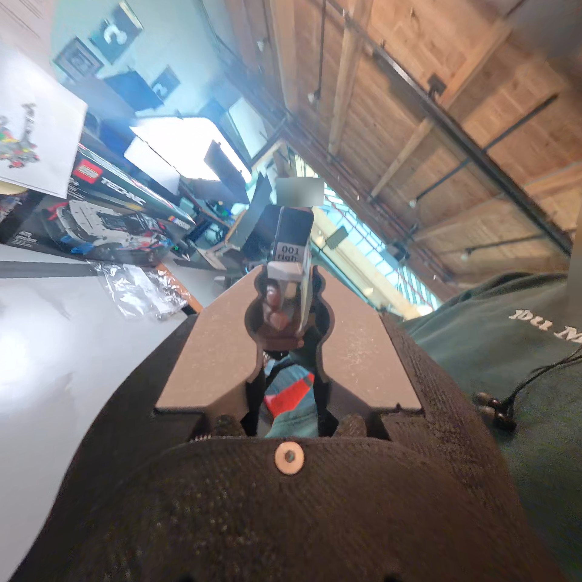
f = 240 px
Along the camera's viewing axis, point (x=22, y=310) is 0.449 m out.
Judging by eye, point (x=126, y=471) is 0.051 m from the camera.
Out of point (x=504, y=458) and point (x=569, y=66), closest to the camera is point (x=504, y=458).
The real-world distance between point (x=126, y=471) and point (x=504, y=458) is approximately 0.258 m.
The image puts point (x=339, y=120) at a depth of 4.015 m.
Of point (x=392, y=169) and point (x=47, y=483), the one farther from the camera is point (x=392, y=169).
